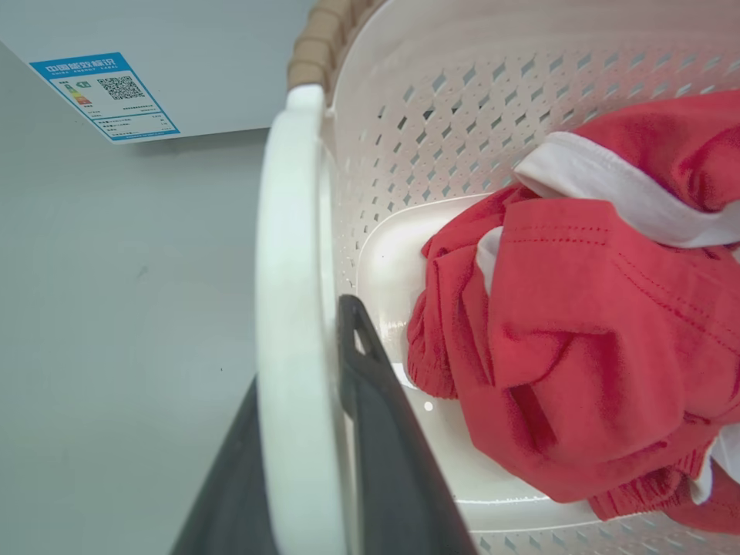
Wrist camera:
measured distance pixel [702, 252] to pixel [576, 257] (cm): 7.4
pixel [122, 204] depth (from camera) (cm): 24.3
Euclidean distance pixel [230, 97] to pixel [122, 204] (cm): 11.4
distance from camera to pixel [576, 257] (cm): 14.6
